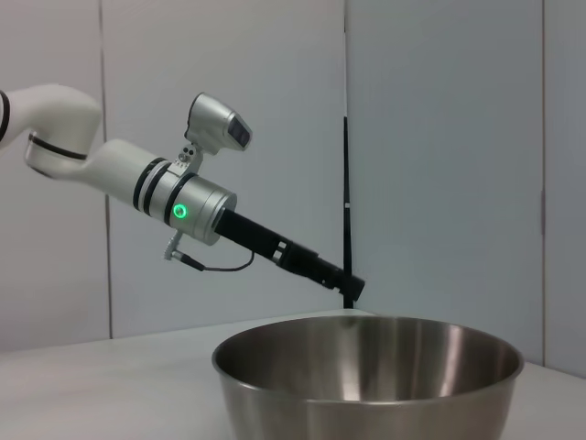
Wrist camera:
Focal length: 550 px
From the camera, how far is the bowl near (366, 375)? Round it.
Around 20 in.
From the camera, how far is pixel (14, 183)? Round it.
Around 30 in.
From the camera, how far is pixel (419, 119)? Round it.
Around 33 in.
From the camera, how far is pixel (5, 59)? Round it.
Around 29 in.
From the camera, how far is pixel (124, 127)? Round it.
Around 32 in.
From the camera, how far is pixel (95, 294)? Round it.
Around 32 in.
